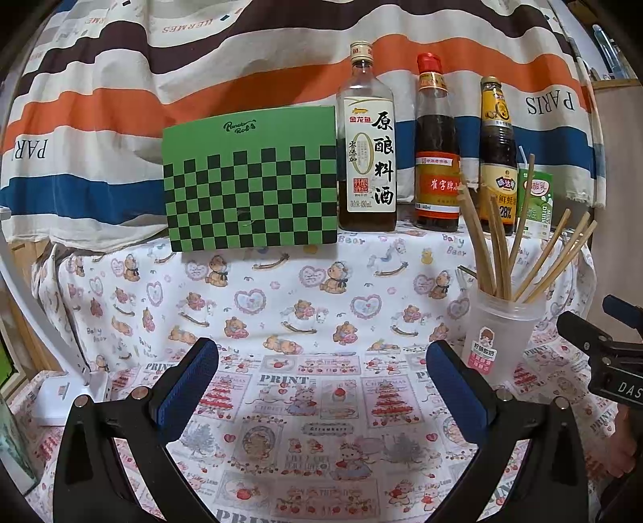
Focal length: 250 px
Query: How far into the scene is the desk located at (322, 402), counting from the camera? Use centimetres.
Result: approximately 21.7 cm
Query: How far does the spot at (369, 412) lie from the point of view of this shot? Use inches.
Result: approximately 7.9 in
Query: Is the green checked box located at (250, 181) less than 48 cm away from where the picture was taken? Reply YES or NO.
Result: YES
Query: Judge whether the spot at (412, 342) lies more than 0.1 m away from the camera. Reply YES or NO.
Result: YES
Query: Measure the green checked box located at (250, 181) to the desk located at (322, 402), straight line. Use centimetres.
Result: approximately 21.9 cm
